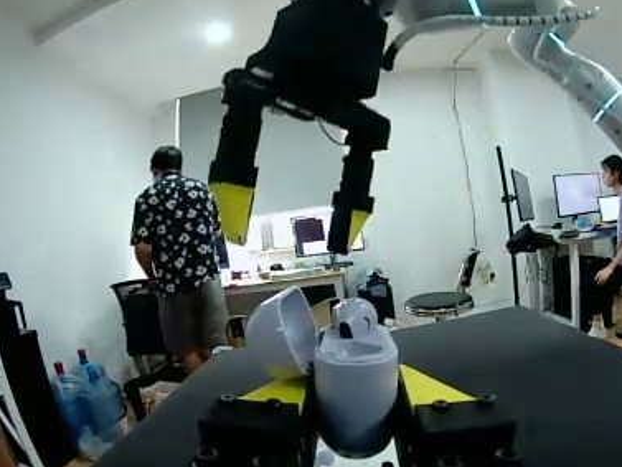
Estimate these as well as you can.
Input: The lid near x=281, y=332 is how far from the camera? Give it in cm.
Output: About 10.4 cm
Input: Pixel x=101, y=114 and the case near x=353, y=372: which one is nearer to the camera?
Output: The case near x=353, y=372
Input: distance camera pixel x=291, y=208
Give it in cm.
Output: About 296.6 cm
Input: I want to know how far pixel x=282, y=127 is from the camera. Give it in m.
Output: About 2.996 m
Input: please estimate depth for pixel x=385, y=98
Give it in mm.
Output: About 2920 mm
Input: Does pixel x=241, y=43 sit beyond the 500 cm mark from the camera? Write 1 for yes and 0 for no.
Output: 0
